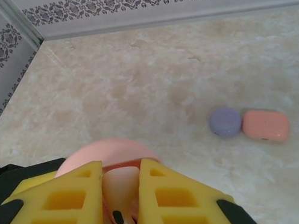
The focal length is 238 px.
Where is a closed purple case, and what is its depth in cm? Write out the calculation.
Pixel: (225, 121)
Edge pixels: (222, 136), (229, 107)
Apparent size = √((229 - 222)² + (136 - 107)²) = 30 px
Actual size ≈ 4.9 cm
Distance = focal length × actual size / apparent size = 238 × 4.9 / 30 = 38.9 cm
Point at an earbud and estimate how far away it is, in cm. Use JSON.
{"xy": [122, 188], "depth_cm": 8.9}
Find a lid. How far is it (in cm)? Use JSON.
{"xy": [107, 151], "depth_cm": 9.8}
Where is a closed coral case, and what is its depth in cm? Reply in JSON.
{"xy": [265, 124], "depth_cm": 35.0}
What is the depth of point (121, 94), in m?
0.526
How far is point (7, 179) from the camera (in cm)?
12.0
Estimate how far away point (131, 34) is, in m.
0.631
